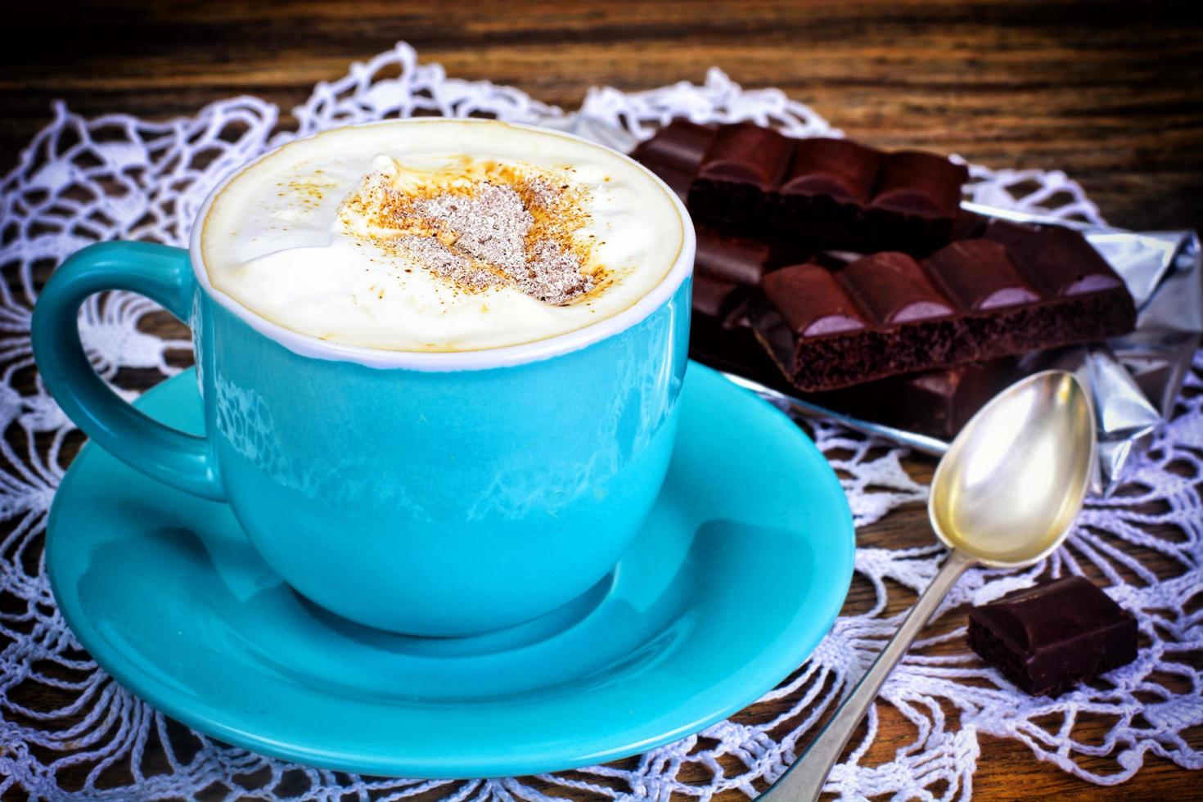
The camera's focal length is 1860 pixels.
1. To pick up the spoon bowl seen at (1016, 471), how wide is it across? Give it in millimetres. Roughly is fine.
29 millimeters.
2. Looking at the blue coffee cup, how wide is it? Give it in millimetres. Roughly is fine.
84 millimeters.
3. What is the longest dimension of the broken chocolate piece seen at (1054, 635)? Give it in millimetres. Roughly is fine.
31 millimeters.
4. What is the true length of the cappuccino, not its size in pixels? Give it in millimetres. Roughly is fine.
82 millimeters.
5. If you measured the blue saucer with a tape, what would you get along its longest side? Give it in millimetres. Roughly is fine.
132 millimeters.
